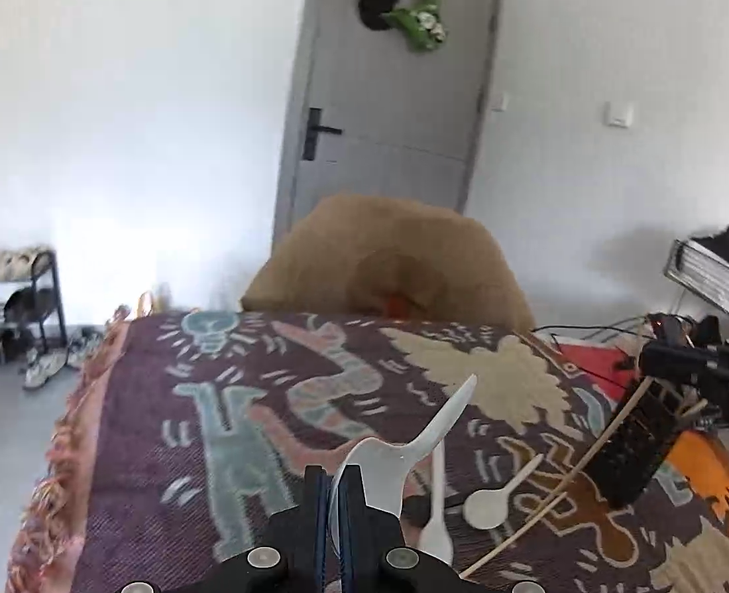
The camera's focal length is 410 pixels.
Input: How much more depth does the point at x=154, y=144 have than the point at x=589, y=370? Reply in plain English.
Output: The point at x=154, y=144 is 81 centimetres farther back.
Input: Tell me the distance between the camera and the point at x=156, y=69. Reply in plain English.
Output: 134 centimetres or so.
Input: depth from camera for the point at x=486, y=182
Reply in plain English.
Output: 179 centimetres, roughly.
